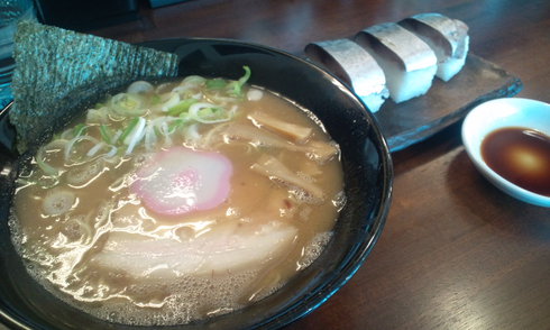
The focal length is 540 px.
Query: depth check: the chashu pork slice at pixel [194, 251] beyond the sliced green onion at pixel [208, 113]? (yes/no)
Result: No.
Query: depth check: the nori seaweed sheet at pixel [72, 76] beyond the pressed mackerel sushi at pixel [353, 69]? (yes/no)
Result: No.
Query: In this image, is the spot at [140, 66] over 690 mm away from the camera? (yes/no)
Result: No.
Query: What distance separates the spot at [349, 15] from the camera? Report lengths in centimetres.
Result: I'd estimate 48.6 cm.
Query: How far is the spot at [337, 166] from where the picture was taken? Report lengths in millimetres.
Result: It's 291 mm away.
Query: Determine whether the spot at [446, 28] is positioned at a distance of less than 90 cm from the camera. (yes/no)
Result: Yes.
